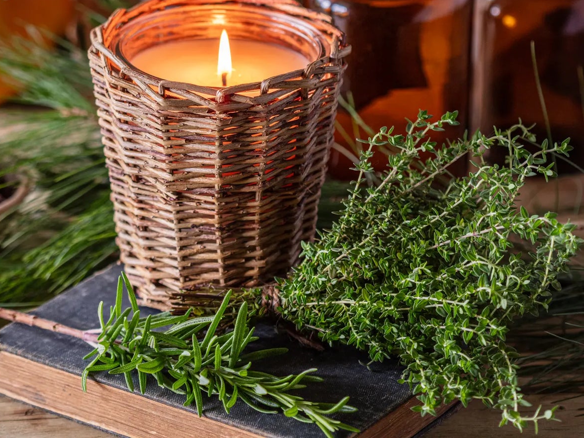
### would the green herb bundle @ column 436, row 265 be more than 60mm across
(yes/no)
Yes

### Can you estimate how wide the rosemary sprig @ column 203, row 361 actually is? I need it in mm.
46

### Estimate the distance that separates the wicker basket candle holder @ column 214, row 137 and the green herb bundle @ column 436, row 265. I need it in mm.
100

